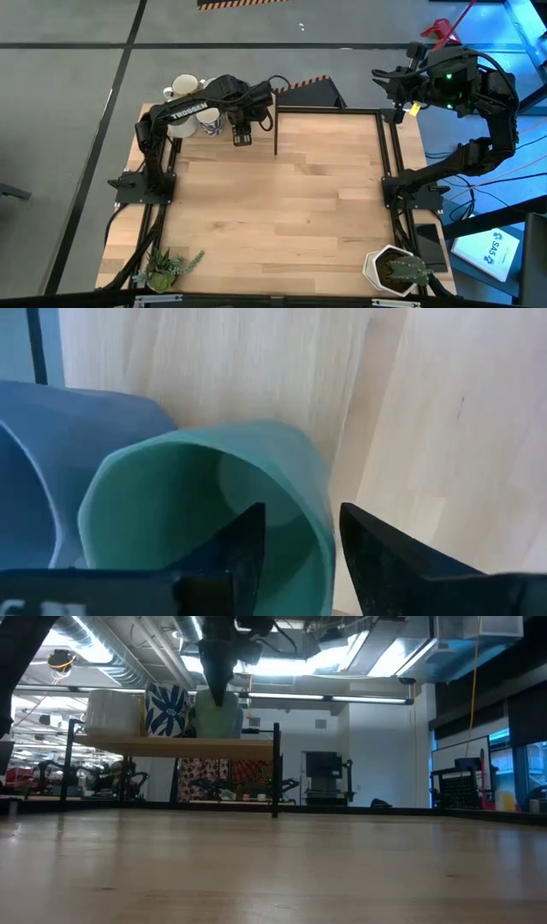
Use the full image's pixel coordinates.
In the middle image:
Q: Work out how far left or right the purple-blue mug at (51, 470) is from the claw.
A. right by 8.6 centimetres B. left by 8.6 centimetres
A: B. left by 8.6 centimetres
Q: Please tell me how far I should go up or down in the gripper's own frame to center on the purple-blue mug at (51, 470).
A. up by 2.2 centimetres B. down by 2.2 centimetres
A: A. up by 2.2 centimetres
